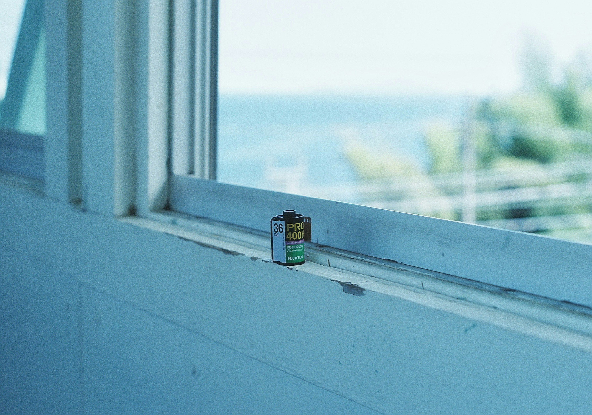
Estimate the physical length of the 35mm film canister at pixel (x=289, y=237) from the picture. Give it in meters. It comes to about 0.048 m.
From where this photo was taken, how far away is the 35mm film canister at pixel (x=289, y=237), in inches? Estimated at 28.2 in.
